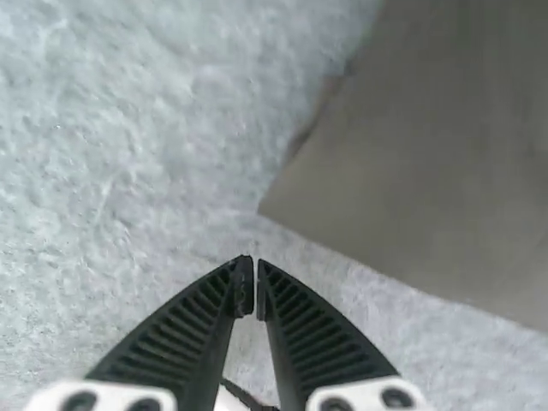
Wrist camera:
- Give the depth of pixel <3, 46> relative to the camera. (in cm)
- Estimated at 18.0 centimeters.
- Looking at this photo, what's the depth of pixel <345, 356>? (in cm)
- I'd say 8.9 centimeters.
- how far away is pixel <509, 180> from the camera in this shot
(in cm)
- Pixel <509, 180> sits about 20.2 centimeters away.
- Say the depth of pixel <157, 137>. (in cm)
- The camera is 19.8 centimeters from pixel <157, 137>.
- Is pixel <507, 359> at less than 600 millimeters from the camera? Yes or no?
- Yes
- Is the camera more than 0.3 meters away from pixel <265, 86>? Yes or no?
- No
